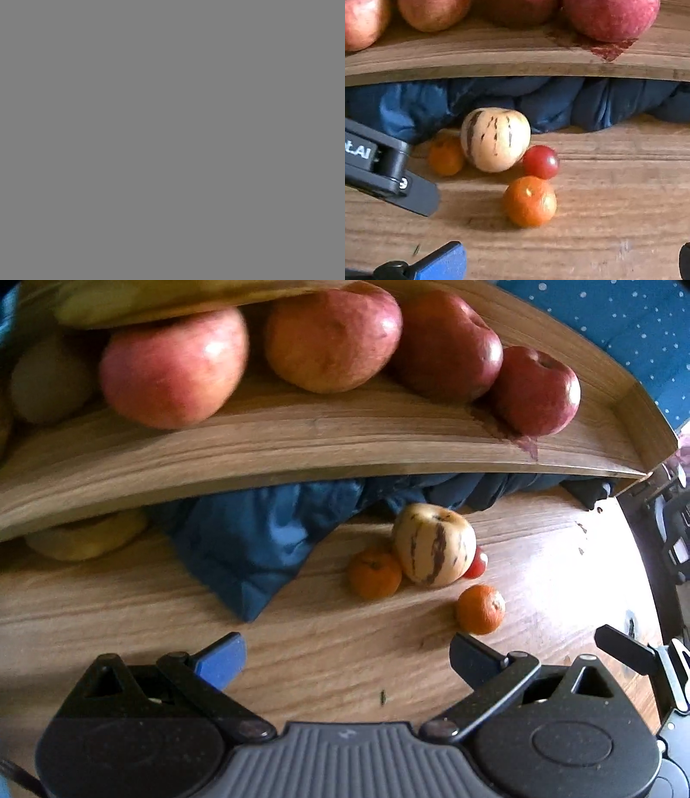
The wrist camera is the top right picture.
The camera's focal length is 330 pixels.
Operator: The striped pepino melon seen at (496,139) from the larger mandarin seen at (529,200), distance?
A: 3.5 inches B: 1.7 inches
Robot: B
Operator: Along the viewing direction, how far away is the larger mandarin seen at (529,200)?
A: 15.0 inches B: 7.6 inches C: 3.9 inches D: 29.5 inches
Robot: B
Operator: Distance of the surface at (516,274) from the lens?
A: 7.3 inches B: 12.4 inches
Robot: A
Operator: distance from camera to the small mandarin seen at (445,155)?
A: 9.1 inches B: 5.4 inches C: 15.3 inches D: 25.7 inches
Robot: A
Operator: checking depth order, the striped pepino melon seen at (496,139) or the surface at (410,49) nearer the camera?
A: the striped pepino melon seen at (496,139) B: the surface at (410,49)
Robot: A
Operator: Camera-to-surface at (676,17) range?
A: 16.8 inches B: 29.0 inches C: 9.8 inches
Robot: C
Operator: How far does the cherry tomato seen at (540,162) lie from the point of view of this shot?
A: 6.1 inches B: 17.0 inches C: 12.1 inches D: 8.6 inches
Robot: D
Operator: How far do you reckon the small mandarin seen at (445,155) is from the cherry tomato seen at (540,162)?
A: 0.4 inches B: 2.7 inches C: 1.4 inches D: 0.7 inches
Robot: B
